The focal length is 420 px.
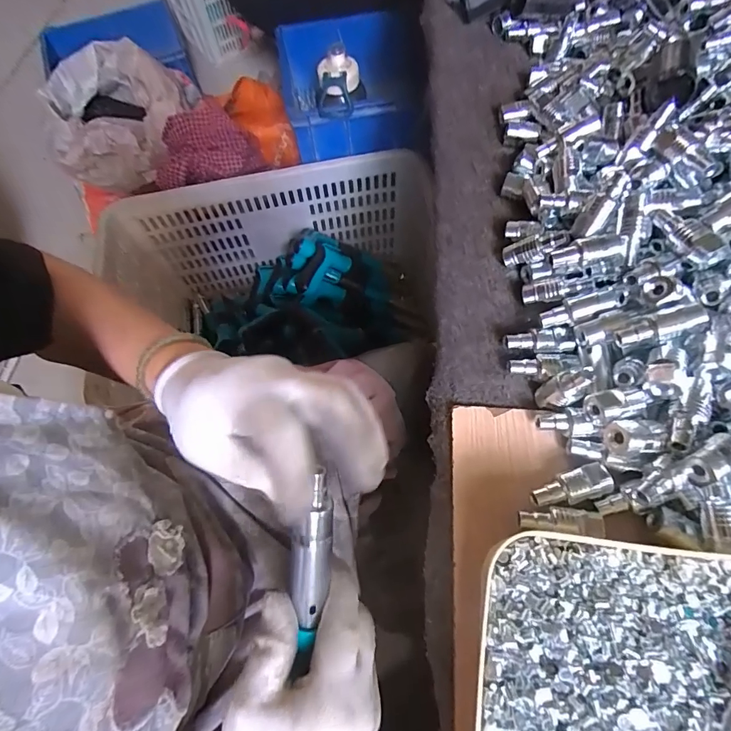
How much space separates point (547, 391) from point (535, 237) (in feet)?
0.429

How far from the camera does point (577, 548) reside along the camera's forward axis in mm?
245

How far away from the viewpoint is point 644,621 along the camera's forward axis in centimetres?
22.7

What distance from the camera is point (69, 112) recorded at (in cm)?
104.6

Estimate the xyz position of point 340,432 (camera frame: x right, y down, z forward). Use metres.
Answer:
(-0.013, 0.035, 0.216)

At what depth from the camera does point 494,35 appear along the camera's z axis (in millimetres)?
493

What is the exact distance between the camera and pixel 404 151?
0.773 metres

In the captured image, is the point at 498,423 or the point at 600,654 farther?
the point at 498,423

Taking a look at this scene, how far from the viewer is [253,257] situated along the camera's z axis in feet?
3.076

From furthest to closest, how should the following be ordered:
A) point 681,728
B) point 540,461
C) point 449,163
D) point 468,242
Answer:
point 449,163 → point 468,242 → point 540,461 → point 681,728

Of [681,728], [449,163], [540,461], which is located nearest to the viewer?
[681,728]

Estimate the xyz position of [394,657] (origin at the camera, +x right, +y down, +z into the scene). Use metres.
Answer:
(0.033, 0.332, 0.477)

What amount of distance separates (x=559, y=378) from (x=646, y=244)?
132 millimetres

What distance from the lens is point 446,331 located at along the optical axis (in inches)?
14.11

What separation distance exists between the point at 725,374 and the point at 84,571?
0.392 m

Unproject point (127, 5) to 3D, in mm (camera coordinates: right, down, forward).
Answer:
(-764, -1155, 1346)

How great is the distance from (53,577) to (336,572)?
0.149 m

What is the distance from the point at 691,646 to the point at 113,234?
957 mm

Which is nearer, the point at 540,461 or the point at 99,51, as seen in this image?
the point at 540,461

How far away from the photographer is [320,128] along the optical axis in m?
0.759

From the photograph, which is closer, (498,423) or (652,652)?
(652,652)

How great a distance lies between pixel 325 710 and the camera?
8.68 inches

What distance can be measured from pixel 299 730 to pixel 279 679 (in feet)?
0.082
